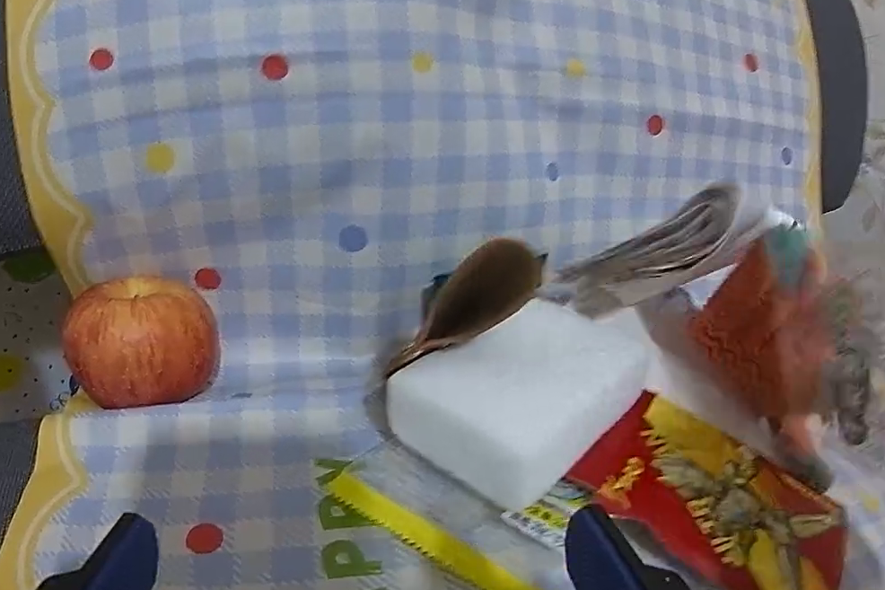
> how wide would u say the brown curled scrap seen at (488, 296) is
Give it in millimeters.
24 mm
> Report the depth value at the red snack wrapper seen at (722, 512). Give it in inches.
7.2 in
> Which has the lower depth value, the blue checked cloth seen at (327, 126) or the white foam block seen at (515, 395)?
the white foam block
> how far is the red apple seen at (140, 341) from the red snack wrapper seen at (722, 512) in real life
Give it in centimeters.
26.3 cm
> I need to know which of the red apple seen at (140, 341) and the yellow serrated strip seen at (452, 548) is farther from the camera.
the red apple
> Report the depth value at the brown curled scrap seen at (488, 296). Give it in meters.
0.196 m
